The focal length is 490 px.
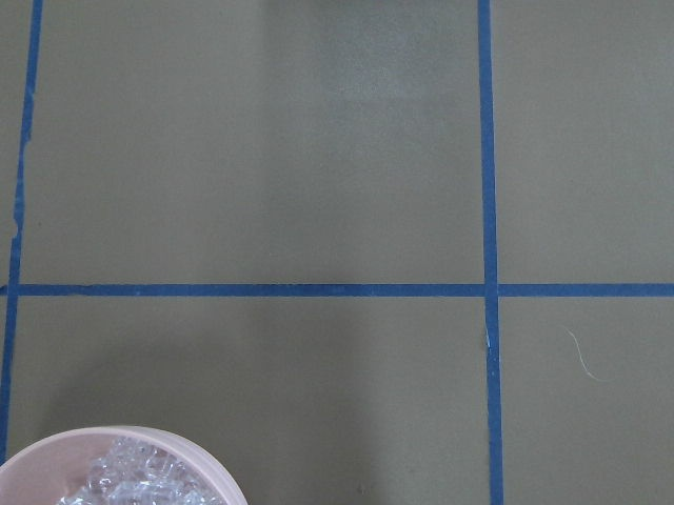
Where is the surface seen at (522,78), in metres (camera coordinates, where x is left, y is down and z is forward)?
(-0.152, -0.143, 0.401)

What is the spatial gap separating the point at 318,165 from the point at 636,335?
0.283 m

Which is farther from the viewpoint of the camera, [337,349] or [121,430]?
[337,349]

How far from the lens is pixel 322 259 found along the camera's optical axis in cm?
40.0

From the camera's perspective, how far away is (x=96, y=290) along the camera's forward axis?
16.34 inches

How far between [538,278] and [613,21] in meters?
0.223

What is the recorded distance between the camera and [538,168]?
1.287 feet

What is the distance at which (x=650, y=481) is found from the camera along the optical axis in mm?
362

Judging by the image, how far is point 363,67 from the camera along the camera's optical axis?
0.414 m

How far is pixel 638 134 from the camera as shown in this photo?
0.388m

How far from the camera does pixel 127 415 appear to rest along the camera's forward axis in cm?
40.1

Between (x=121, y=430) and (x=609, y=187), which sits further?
(x=609, y=187)

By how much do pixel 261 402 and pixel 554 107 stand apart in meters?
0.337

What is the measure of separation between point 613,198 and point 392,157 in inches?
6.99

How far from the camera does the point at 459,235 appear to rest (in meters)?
0.392

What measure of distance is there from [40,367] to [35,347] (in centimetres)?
1.8

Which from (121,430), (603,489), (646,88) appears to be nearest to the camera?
(121,430)

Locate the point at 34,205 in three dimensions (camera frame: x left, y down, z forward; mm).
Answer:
(268, -40, 428)

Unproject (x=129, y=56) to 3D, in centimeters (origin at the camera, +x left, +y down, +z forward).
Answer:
(18.7, -17.5, 43.5)

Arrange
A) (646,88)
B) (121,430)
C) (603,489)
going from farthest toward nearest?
(646,88) → (603,489) → (121,430)

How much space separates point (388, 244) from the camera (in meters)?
0.397

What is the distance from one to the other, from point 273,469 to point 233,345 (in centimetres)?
10.3
